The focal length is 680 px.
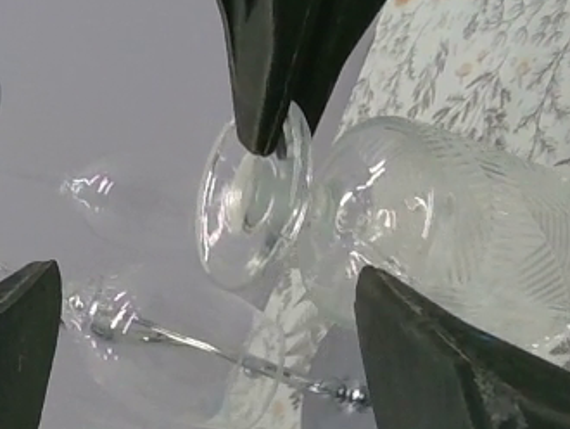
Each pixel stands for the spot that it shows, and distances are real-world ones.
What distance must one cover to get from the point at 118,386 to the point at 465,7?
0.511m

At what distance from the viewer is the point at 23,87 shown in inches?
25.24

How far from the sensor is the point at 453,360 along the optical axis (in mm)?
93

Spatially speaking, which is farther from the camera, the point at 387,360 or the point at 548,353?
the point at 548,353

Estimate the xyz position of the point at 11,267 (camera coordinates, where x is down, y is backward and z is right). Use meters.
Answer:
(0.054, -0.666, -0.279)

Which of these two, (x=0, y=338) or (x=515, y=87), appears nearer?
(x=0, y=338)

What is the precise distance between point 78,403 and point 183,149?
0.295m

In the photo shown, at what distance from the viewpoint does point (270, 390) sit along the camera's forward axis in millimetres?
676

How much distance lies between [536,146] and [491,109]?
65 mm

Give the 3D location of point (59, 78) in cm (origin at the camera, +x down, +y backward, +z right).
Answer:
(-13.5, -65.2, -22.4)

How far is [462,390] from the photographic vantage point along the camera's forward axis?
0.087 m

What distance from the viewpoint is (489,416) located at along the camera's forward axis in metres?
0.080

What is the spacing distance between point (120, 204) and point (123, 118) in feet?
0.294

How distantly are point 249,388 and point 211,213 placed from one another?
554 mm

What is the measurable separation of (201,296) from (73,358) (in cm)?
15.1

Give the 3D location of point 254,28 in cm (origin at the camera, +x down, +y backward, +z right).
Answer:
(-4.9, -17.9, -0.8)

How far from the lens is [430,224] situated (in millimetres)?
191

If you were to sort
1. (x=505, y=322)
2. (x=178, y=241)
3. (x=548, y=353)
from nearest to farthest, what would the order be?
1. (x=505, y=322)
2. (x=548, y=353)
3. (x=178, y=241)

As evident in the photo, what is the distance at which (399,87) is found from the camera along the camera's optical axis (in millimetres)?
647

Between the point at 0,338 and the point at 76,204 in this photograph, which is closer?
the point at 0,338

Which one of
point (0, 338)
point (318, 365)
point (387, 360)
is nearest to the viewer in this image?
point (0, 338)

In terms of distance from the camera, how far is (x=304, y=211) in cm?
17.6

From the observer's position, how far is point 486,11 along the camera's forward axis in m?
0.562
